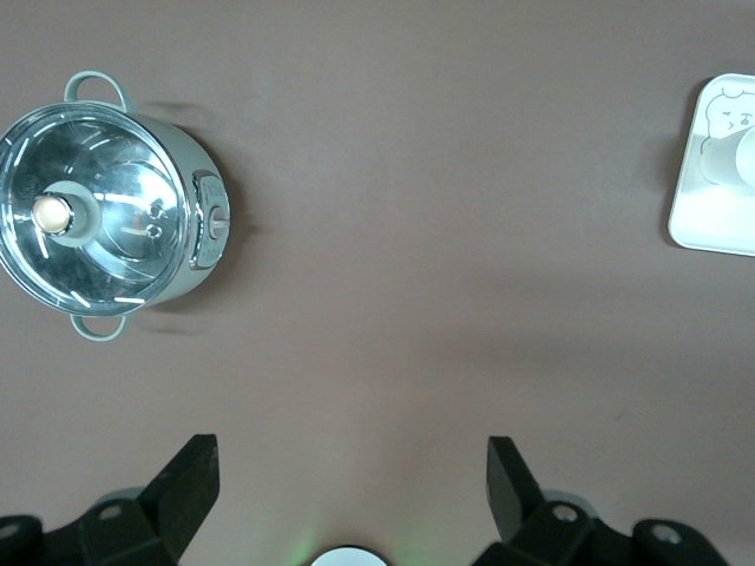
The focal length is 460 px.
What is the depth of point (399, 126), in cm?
60.9
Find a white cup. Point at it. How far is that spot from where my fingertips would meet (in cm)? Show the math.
Where the fingertips would meet: pixel (352, 460), depth ≈ 16.4 cm
White cup: pixel (727, 162), depth ≈ 55.7 cm
Ahead = object depth − fingertip depth = 55.7 − 16.4 = 39.3 cm
Right of the fingertips ≈ 43.6 cm
Down from the fingertips ≈ -21.7 cm
Total distance = √(ahead² + right² + down²) = √(39.3² + 43.6² + (-21.7)²) = 62.6 cm
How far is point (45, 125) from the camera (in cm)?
50.1
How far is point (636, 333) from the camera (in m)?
0.643
